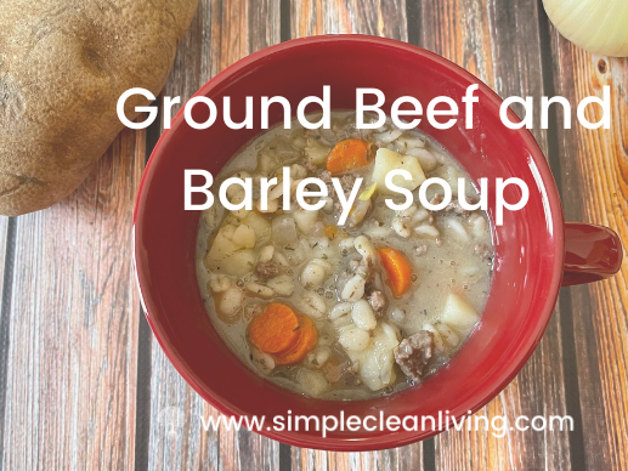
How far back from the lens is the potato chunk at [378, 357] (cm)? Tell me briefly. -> 31.6 cm, roughly.
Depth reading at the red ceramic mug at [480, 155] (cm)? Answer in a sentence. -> I'd estimate 31.9 cm.
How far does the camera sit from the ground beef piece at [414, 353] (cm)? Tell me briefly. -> Approximately 31.0 cm.
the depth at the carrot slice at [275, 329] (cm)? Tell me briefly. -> Looks like 31.5 cm.
